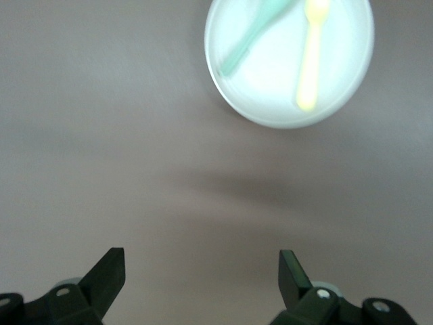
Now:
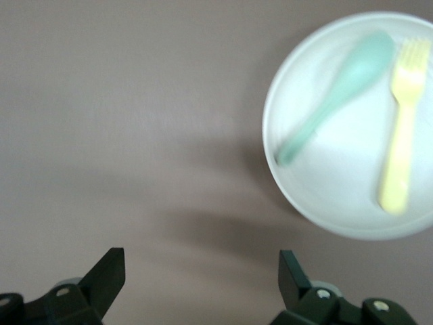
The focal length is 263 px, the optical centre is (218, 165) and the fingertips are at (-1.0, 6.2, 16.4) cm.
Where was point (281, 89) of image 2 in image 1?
[218, 14]
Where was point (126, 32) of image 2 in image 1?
out of view
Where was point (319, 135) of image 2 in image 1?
[251, 52]
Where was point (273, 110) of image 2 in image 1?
[214, 33]
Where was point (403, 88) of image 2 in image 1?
[312, 9]
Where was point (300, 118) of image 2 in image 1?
[237, 39]
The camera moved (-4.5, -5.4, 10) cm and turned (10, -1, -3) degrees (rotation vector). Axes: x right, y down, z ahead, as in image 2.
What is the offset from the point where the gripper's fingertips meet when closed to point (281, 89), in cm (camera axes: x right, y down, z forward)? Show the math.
Same point in image 1: (218, 14)
Lens distortion: small
Without the rotation = (218, 14) rotated by (-10, 1, 3) degrees = (229, 70)
Shift in x = 229 − 281 = -52 px
Pixels from centre = 229 − 218 = 11 px
Depth = (focal length × move right − pixels from centre × move ahead) / shift = (263 × (-4.5) − 11 × 10) / (-52) = (-1183.5 − 110) / (-52) = -1293.5 / (-52) = 24.9 cm
Right of the camera = (x − centre x) × depth / focal length = (281 − 218) × 24.9 / 263 = 6.0 cm
Down from the camera = (y − centre y) × depth / focal length = (89 − 165) × 24.9 / 263 = -7.2 cm
From the fingertips = (right, down, depth) − fingertips = (6.0, -7.2, 24.9) − (-1.0, 6.2, 16.4) = (7.0, -13.4, 8.5) cm
Between the fingers? no
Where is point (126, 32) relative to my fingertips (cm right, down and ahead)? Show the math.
Same point in image 1: out of view, so can't triangulate
Estimated depth ≈ 26.8 cm
Right of the camera ≈ -9.5 cm
Down from the camera ≈ -13.7 cm
From the fingertips = (right, down, depth) − fingertips = (-9.5, -13.7, 26.8) − (-1.0, 6.2, 16.4) = (-8.5, -19.9, 10.4) cm
Between the fingers? no
